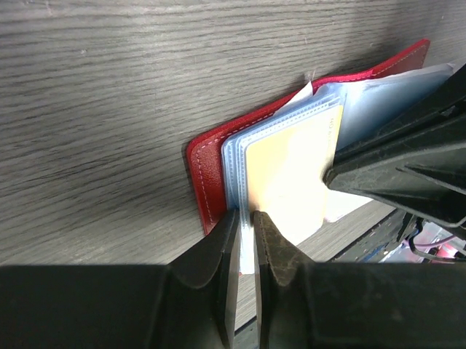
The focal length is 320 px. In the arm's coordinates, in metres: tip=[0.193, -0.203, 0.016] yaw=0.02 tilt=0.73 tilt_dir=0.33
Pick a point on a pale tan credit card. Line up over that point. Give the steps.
Pale tan credit card: pixel (290, 158)
Spot straight below the gripper: (233, 205)
Gap right in the image ≈ 0.024 m
Gap up in the image ≈ 0.024 m
Image right, in the arm's axes = (cos(yaw), sin(yaw)) = (cos(0.02), sin(0.02)) = (1.000, 0.020)
Image up, in the arm's axes = (-sin(yaw), cos(yaw)) = (-0.020, 1.000)
Move = gap right × image right + gap up × image up = 0.024 × (1.000, 0.020) + 0.024 × (-0.020, 1.000) = (0.024, 0.024) m
Goal = tip + move = (0.193, -0.203) + (0.024, 0.024) = (0.217, -0.179) m
Distance to move = √(0.024² + 0.024²) = 0.034 m
Already lined up (within 0.02 m)? 0.034 ≥ 0.02, so no
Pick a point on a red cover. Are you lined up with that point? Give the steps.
Red cover: pixel (202, 150)
Spot straight below the gripper: (233, 205)
Gap right in the image ≈ -0.016 m
Gap up in the image ≈ 0.040 m
Image right, in the arm's axes = (cos(yaw), sin(yaw)) = (cos(0.02), sin(0.02)) = (1.000, 0.020)
Image up, in the arm's axes = (-sin(yaw), cos(yaw)) = (-0.020, 1.000)
Move = gap right × image right + gap up × image up = -0.016 × (1.000, 0.020) + 0.040 × (-0.020, 1.000) = (-0.017, 0.040) m
Goal = tip + move = (0.193, -0.203) + (-0.017, 0.040) = (0.176, -0.163) m
Distance to move = √((-0.017)² + 0.040²) = 0.043 m
Lined up (within 0.02 m)? 0.043 ≥ 0.02, so no
